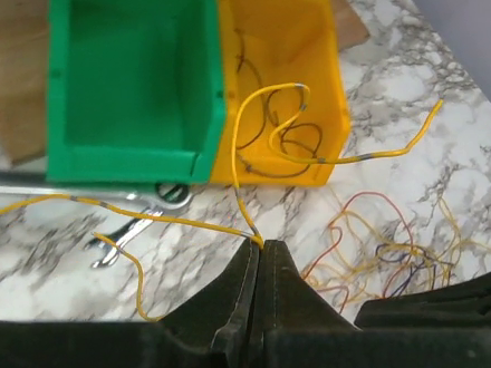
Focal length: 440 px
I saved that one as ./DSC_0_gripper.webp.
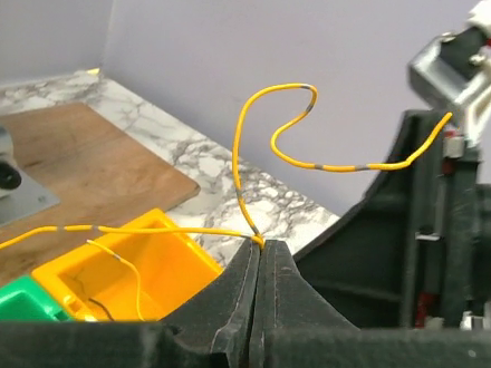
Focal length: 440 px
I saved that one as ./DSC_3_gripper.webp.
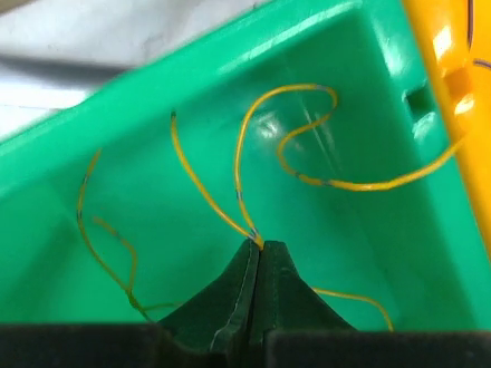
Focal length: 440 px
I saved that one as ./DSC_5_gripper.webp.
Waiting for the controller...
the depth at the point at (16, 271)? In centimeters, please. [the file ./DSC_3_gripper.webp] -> 37.6 cm or so.
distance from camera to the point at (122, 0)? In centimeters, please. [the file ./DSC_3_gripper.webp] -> The camera is 73.5 cm from the point at (122, 0).
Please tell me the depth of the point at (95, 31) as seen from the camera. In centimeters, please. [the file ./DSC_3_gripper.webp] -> About 73.5 cm.
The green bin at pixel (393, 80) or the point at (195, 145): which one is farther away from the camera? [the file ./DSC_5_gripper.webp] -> The point at (195, 145), I'd say.
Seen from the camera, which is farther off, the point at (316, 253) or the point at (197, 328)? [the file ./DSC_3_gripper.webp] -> The point at (316, 253) is further away.
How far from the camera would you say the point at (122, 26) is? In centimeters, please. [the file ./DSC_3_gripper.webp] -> Roughly 75.4 cm from the viewpoint.
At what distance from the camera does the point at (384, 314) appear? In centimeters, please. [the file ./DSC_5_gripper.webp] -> Depth: 20.3 cm.
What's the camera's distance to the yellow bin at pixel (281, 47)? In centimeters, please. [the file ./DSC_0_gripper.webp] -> That's 46.1 cm.
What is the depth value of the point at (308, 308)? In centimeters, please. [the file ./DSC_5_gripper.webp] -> Around 8.6 cm.
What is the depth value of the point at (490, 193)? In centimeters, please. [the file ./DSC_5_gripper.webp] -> About 10.7 cm.
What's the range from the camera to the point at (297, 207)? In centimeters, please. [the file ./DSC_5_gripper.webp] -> That's 19.1 cm.
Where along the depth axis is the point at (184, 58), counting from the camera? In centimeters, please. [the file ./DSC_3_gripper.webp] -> It's 72.5 cm away.
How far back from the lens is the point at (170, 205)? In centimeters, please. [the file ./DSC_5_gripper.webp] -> Estimated at 18.4 cm.
